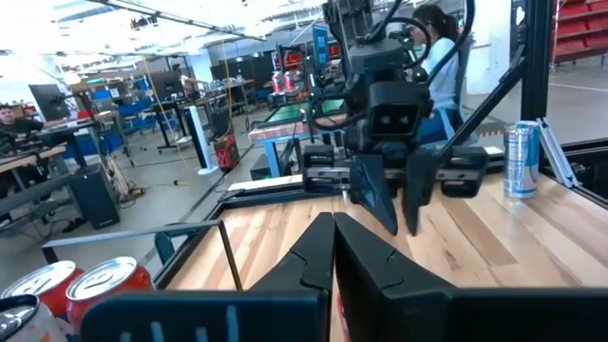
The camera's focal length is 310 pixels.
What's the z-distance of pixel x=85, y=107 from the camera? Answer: ~377.6 centimeters
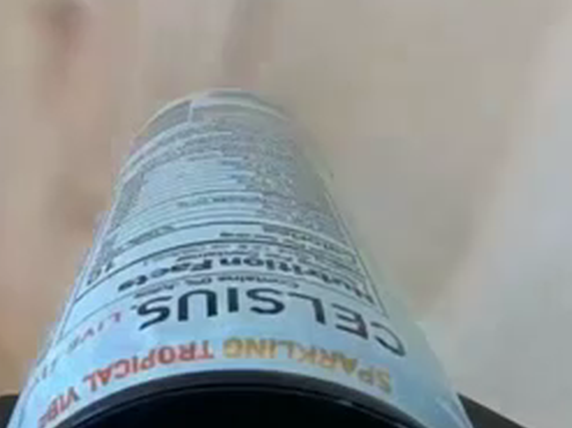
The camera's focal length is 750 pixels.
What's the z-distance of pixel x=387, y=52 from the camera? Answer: ~23.0 centimeters
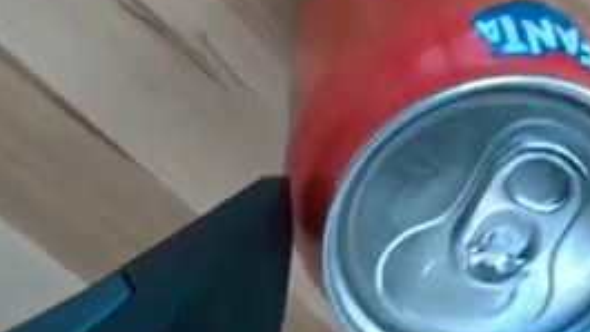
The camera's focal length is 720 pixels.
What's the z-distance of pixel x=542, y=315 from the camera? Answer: ~11.0 centimeters
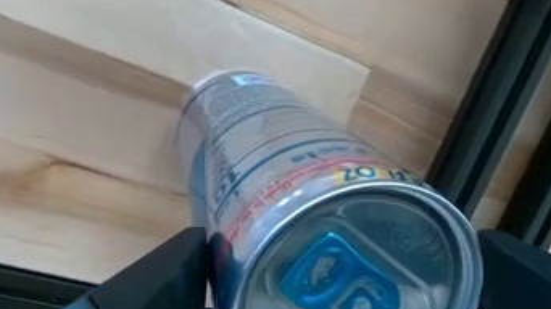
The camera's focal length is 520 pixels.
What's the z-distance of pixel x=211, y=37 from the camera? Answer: ~20.5 centimeters
